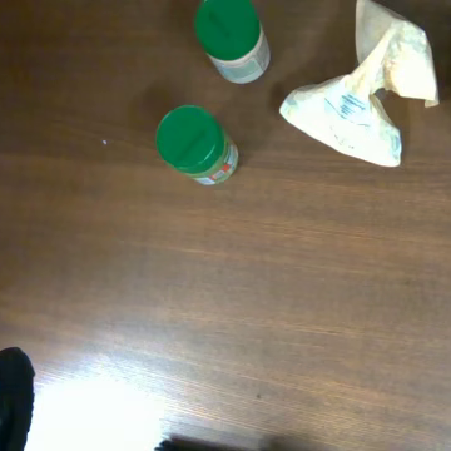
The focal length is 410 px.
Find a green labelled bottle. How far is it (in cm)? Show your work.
Position in the image: (197, 148)
Opposite edges: (165, 115), (228, 177)
Size in pixels = √((228 - 165)² + (177 - 115)²) = 88 px
Physical size ≈ 9.4 cm
Depth = focal length · physical size / size in pixels = 410 · 9.4 / 88 = 43.8 cm
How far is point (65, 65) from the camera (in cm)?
54.0
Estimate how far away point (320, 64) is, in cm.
48.2
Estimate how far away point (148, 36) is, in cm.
52.4
